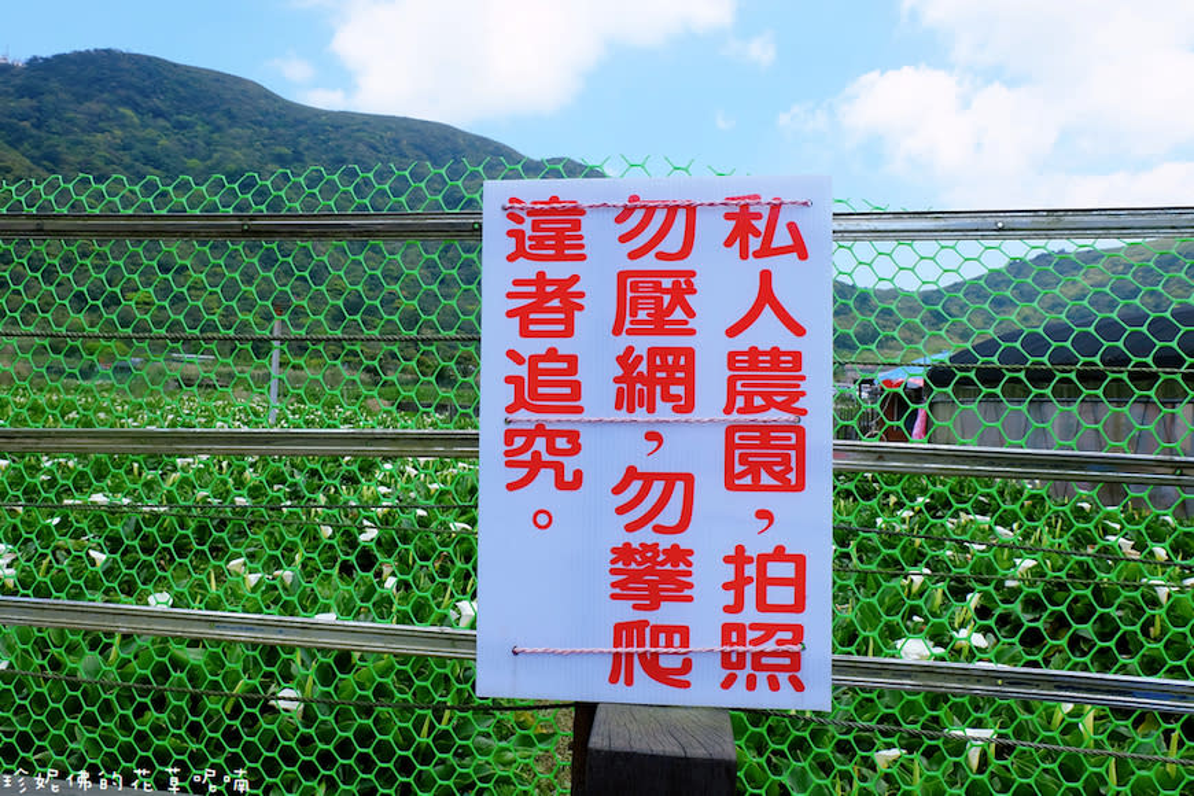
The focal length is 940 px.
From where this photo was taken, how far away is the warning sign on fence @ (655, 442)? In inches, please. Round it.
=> About 42 inches.
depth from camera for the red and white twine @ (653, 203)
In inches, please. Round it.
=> About 43 inches.
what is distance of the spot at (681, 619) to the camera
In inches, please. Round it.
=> About 42 inches.
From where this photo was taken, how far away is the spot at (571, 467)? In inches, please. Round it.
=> About 43 inches.
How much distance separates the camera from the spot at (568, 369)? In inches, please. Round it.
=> About 43 inches.
